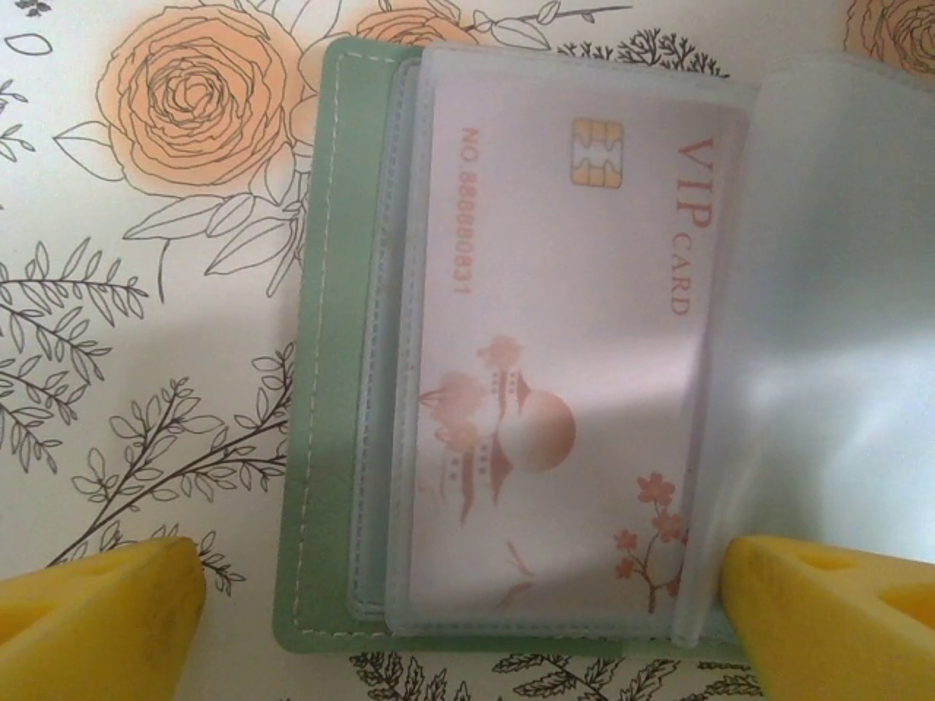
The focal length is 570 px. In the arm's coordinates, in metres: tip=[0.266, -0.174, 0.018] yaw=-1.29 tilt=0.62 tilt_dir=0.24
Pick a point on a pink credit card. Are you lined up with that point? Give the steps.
Pink credit card: at (557, 336)
Where the gripper would land if lowered straight down: (483, 559)
Offset right in the picture ≈ 0.012 m
Offset up in the picture ≈ 0.036 m
Picture right, in the arm's axes = (cos(yaw), sin(yaw)) = (cos(-1.29), sin(-1.29)) = (0.277, -0.961)
Picture up, in the arm's axes = (-sin(yaw), cos(yaw)) = (0.961, 0.277)
Move = offset right * picture right + offset up * picture up = 0.012 * (0.277, -0.961) + 0.036 * (0.961, 0.277) = (0.038, -0.002) m
Goal = tip + move = (0.266, -0.174) + (0.038, -0.002) = (0.304, -0.176) m
Length of the move = sqrt(0.038^2 + (-0.002)^2) = 0.038 m
Lined up (within 0.02 m)? 0.038 >= 0.02, so no
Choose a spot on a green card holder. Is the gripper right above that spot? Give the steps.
Green card holder: at (313, 365)
Where the gripper would land if lowered straight down: (483, 559)
Offset right in the picture ≈ -0.029 m
Offset up in the picture ≈ 0.032 m
Picture right, in the arm's axes = (cos(yaw), sin(yaw)) = (cos(-1.29), sin(-1.29)) = (0.277, -0.961)
Picture up, in the arm's axes = (-sin(yaw), cos(yaw)) = (0.961, 0.277)
Move = offset right * picture right + offset up * picture up = -0.029 * (0.277, -0.961) + 0.032 * (0.961, 0.277) = (0.023, 0.037) m
Goal = tip + move = (0.266, -0.174) + (0.023, 0.037) = (0.289, -0.137) m
Length of the move = sqrt(0.023^2 + 0.037^2) = 0.044 m
Lined up (within 0.02 m)? 0.044 >= 0.02, so no
